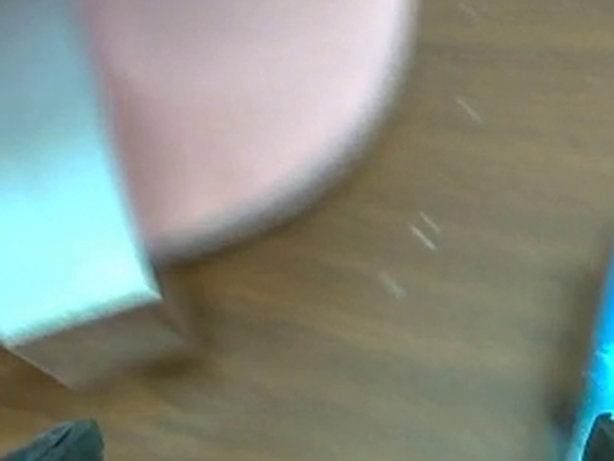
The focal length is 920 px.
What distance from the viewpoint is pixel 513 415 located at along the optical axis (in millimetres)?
285

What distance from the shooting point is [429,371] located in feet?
0.961

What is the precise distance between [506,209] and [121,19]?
0.145 metres

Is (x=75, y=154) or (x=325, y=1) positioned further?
(x=325, y=1)

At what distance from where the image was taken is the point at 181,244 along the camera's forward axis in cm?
29.5

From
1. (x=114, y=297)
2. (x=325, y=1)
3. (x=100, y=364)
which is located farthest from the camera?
(x=325, y=1)

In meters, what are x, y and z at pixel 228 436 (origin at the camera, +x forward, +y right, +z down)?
(0.291, -0.025, 0.067)

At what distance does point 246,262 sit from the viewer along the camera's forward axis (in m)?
0.313

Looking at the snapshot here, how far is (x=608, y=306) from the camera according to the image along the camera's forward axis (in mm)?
250

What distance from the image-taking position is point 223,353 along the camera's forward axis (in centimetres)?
30.2

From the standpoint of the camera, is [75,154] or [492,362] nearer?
[75,154]

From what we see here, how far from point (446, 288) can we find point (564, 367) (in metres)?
0.046

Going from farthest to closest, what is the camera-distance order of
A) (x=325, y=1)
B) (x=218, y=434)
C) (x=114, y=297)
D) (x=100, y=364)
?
(x=325, y=1)
(x=218, y=434)
(x=100, y=364)
(x=114, y=297)

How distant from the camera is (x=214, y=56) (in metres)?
0.310

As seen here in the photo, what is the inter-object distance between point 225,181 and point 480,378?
103mm

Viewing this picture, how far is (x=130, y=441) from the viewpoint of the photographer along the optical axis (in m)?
0.294

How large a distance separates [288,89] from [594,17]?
0.120m

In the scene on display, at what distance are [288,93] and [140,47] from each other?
0.053 meters

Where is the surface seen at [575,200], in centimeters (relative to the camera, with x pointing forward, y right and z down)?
(31.0, 9.2, -1.0)

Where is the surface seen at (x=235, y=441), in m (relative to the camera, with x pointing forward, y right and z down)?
(0.290, -0.023, 0.068)

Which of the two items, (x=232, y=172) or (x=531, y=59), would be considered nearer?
(x=232, y=172)

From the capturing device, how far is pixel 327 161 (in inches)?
11.65

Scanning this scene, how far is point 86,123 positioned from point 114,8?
9.3cm
